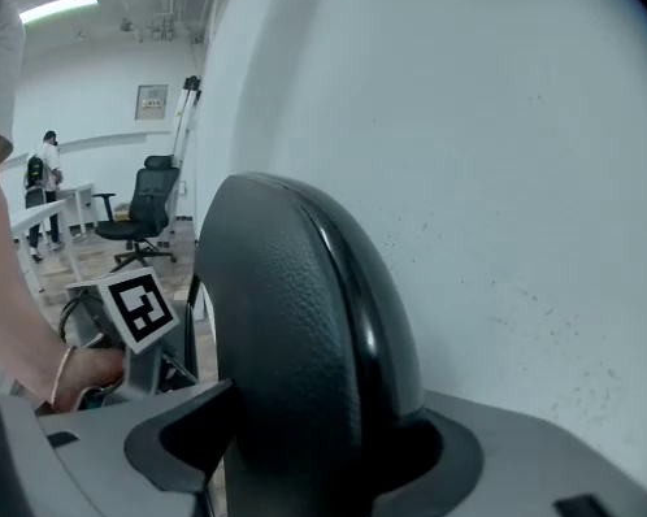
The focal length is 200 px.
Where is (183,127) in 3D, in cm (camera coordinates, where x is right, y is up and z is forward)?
(-132.6, 137.1, 151.4)

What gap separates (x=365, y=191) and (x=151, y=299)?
7.83 inches

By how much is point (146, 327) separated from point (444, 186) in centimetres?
22.5

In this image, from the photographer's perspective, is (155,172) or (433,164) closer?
(433,164)

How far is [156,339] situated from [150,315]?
2.3 cm

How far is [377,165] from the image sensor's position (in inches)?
4.45

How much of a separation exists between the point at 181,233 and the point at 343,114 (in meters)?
2.911

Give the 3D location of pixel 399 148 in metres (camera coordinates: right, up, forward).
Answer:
(0.042, 0.059, 0.100)

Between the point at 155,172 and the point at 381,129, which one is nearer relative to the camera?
the point at 381,129

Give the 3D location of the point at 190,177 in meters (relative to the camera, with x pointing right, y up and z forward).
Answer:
(-1.763, 1.171, 2.251)

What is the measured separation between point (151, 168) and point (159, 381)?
7.131 ft

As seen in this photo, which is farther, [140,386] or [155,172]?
[155,172]

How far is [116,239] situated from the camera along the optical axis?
97.0 cm

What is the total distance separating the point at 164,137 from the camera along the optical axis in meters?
2.063

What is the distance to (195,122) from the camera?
169.7 centimetres

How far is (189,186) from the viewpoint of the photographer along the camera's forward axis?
92.93 inches

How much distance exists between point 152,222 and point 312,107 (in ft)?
6.263

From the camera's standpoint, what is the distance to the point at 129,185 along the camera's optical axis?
204.2 centimetres

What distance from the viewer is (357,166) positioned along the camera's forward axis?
124 mm

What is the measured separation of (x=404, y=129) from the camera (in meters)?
0.095

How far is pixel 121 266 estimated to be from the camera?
114.4cm
